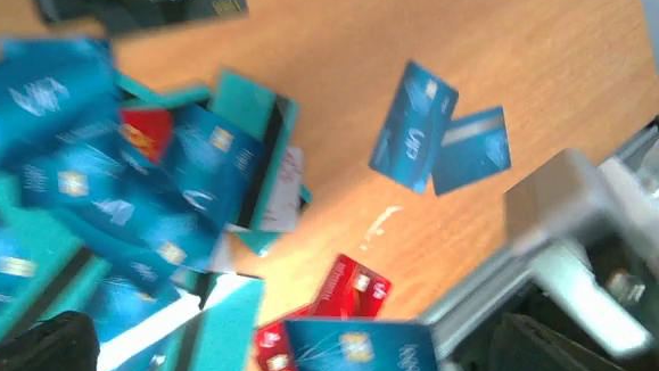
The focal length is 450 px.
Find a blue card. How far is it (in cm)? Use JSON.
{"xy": [422, 107], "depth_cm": 33.1}
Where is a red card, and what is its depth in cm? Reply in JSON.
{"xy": [147, 130], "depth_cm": 24.5}
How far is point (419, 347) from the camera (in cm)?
14.1
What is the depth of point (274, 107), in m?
0.28
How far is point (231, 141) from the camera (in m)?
0.26
